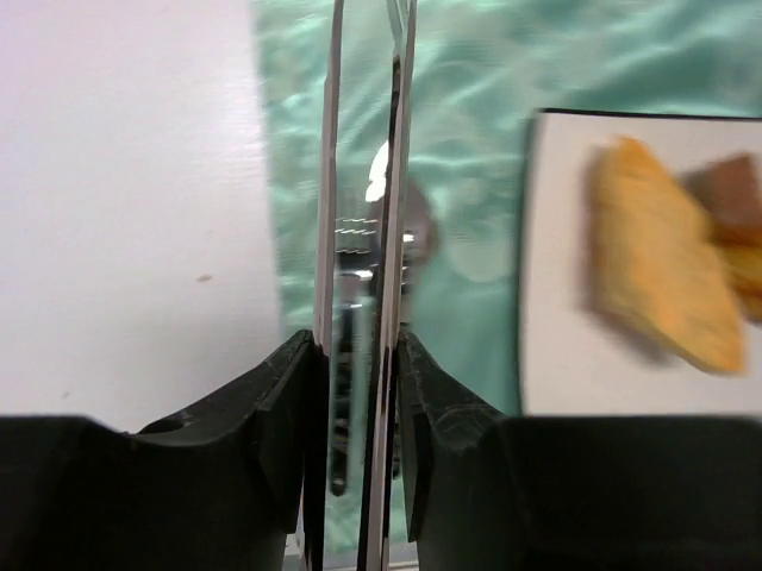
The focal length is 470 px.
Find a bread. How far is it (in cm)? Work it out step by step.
Location: (660, 268)
Edges: (616, 145), (687, 359)
Apparent size = √((687 − 616)² + (359 − 145)²) = 225 px
Real size ≈ 14.1 cm
Depth = focal length × real size / apparent size = 470 × 14.1 / 225 = 29.5 cm
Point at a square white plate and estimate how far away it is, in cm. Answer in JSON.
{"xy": [580, 368], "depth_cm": 33.3}
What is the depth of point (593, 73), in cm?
31.1
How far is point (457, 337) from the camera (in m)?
0.332
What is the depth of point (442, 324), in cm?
32.9
